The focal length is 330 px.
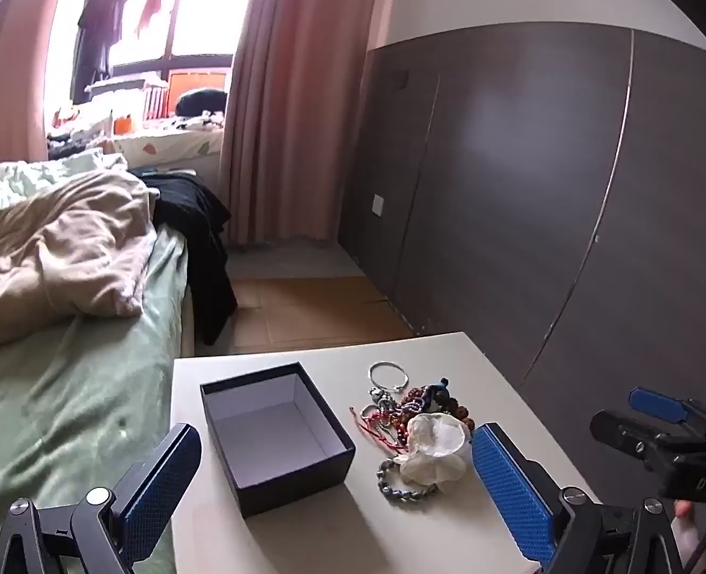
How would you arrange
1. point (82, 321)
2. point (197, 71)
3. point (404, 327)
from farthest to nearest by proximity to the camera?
point (197, 71), point (404, 327), point (82, 321)

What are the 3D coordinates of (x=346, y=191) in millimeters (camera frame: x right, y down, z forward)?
(-34, -549, 1841)

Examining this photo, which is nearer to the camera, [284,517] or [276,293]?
[284,517]

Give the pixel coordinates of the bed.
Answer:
(37, 412)

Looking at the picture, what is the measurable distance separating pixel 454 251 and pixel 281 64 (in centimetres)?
120.5

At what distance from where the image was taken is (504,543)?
21.8 centimetres

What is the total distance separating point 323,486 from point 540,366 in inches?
27.32

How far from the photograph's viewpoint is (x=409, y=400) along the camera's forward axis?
1.143 feet

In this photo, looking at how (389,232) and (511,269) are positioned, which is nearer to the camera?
(511,269)

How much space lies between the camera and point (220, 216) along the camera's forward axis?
1225mm

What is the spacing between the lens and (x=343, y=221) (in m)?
1.902

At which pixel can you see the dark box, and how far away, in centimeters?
[279, 434], 30.2 centimeters

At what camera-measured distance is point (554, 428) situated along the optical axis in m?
0.660

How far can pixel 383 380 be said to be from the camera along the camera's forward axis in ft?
1.329

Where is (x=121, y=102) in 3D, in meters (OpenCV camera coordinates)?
(-1.226, -1.074, 1.265)

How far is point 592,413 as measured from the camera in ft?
1.848

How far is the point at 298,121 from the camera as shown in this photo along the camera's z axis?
1.493 metres

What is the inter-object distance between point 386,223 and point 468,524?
4.345 ft

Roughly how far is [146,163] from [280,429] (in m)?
1.660
